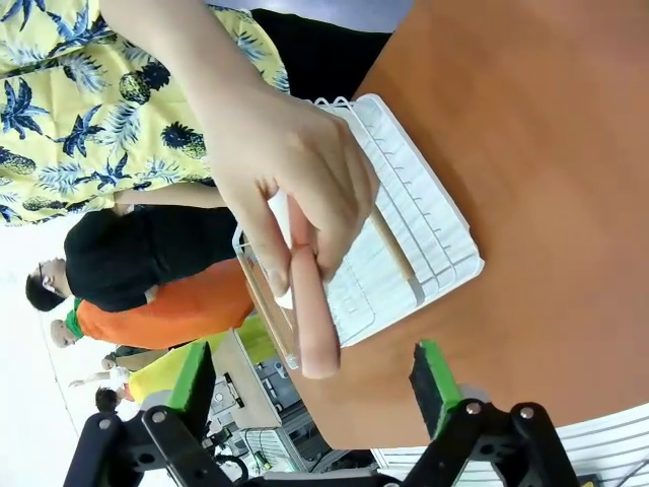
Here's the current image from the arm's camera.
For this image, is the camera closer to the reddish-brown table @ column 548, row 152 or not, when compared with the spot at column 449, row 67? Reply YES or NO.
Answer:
YES
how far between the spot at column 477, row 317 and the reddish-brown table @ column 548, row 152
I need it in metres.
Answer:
0.254
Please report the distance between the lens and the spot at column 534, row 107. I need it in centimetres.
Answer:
35.0
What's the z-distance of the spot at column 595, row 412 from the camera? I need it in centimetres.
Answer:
35.6
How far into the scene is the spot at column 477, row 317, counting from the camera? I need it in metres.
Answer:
0.501
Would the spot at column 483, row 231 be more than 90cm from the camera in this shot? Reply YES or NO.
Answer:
NO
